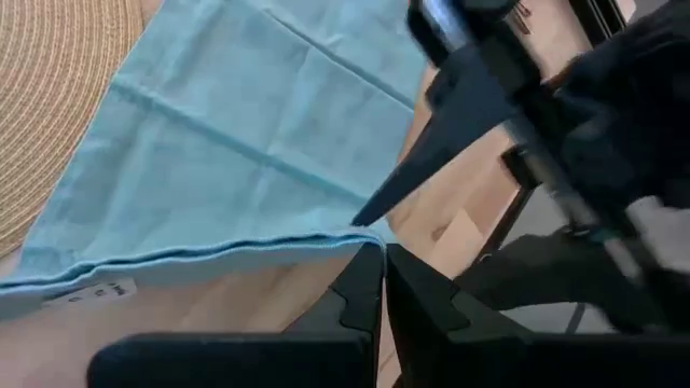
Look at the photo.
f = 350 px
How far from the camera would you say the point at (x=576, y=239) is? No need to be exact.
Depth: 140 mm.

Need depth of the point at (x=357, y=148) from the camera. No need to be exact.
The point at (x=357, y=148) sits about 322 mm away.

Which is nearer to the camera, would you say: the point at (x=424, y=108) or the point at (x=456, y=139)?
The point at (x=456, y=139) sits closer.

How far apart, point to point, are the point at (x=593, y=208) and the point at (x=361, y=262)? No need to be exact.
roughly 101 mm

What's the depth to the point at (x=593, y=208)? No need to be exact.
I'd say 132 mm.

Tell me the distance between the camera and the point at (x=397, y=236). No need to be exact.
Depth: 337 mm.

